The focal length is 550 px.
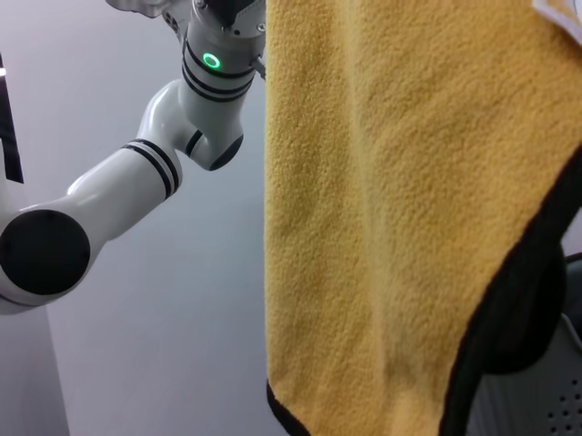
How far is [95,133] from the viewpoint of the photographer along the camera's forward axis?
2.408ft

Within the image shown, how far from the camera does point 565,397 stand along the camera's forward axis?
398 millimetres

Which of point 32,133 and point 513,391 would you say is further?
point 32,133

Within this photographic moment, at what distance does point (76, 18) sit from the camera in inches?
29.43

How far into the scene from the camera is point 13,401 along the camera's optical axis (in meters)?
1.203

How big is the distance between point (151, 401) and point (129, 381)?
0.125 ft

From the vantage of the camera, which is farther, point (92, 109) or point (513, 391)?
point (92, 109)

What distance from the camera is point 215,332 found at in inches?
27.55

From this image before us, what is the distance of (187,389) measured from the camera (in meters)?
0.692

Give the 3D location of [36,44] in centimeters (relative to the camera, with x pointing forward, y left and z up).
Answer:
(75.1, 35.1, 23.9)

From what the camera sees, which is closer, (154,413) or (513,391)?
(513,391)

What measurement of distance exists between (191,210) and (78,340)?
21.7 cm

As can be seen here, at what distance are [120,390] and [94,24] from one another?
0.482 metres

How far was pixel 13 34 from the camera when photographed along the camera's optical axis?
2.477 ft

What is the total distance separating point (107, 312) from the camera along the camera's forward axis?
705mm

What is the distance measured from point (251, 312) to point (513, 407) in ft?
1.203

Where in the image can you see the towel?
[400, 208]

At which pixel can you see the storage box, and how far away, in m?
(546, 400), 0.401 m

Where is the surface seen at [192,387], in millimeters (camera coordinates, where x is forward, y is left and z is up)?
(692, 131, -209)
